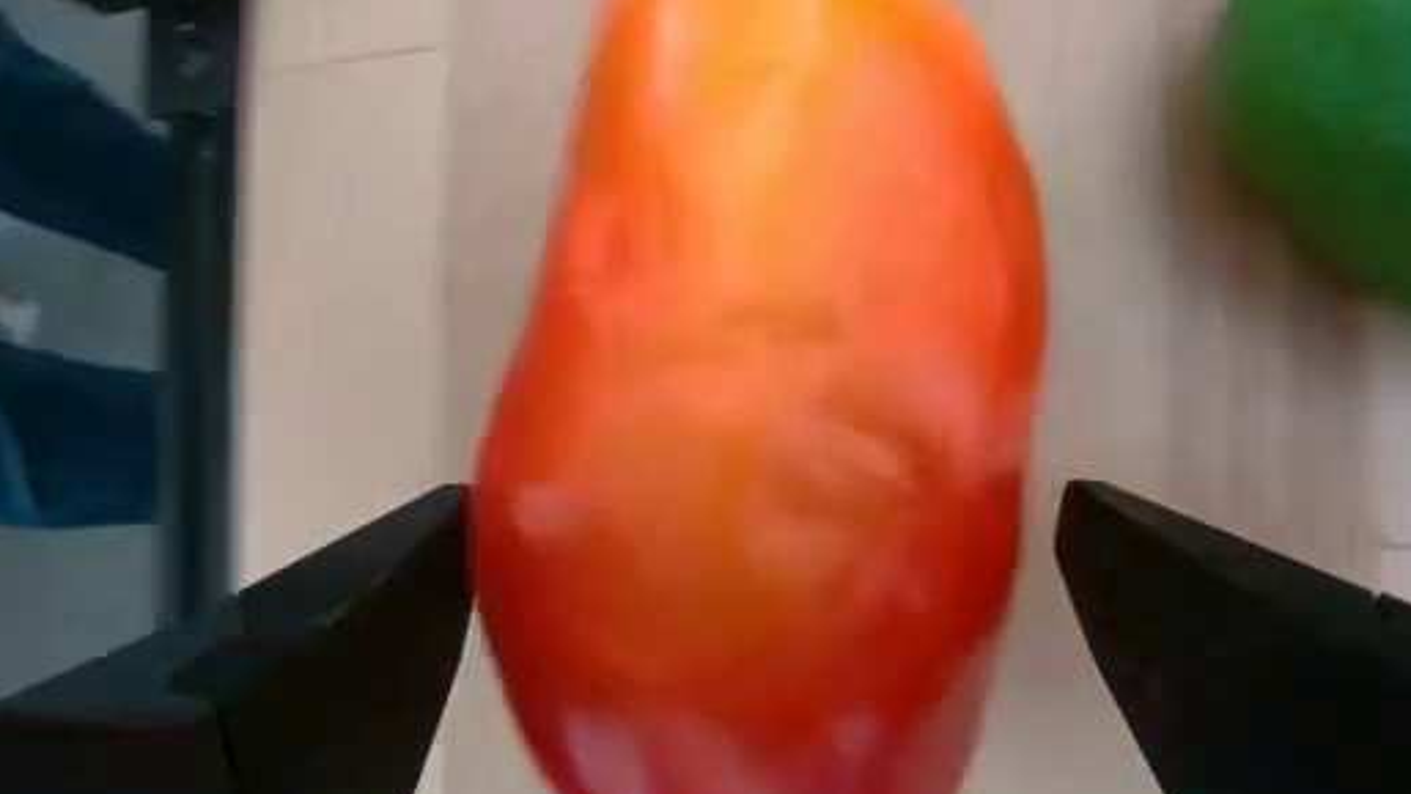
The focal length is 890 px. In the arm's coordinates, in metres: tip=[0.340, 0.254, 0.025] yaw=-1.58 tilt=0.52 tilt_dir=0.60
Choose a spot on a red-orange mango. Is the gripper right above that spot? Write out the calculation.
Red-orange mango: at (761, 361)
Going straight down, the gripper lands at: (767, 515)
Error right in the image: about 0.005 m
Error up in the image: about 0.017 m
Image right, in the arm's axes = (cos(yaw), sin(yaw)) = (cos(-1.58), sin(-1.58)) = (-0.009, -1.000)
Image up, in the arm's axes = (-sin(yaw), cos(yaw)) = (1.000, -0.009)
Move = error right * image right + error up * image up = 0.005 * (-0.009, -1.000) + 0.017 * (1.000, -0.009) = (0.017, -0.005) m
Goal = tip + move = (0.340, 0.254) + (0.017, -0.005) = (0.357, 0.249) m
Length of the move = sqrt(0.017^2 + (-0.005)^2) = 0.018 m
Lined up (within 0.02 m)? 0.018 < 0.02, so yes
